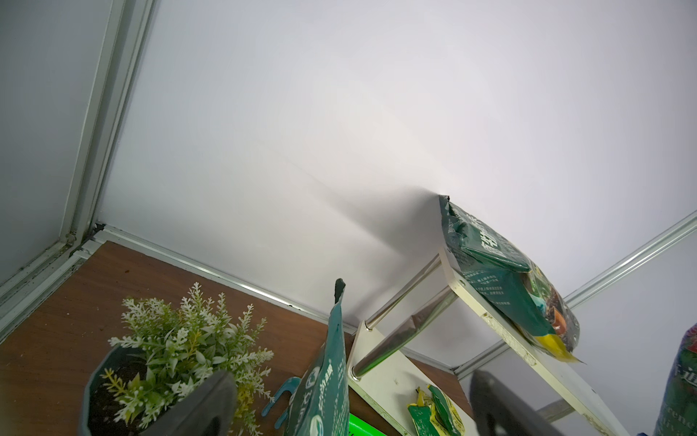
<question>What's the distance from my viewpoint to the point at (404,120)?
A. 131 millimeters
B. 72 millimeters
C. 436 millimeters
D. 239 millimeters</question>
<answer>C</answer>
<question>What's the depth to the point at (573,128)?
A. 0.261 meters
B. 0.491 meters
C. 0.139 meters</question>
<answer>B</answer>
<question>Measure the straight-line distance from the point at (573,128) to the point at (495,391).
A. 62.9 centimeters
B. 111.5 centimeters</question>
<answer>A</answer>
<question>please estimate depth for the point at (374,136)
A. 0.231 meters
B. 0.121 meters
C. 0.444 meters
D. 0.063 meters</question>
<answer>C</answer>
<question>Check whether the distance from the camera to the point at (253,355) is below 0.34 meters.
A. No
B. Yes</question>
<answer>B</answer>
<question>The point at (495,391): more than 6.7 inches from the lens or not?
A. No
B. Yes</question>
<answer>A</answer>
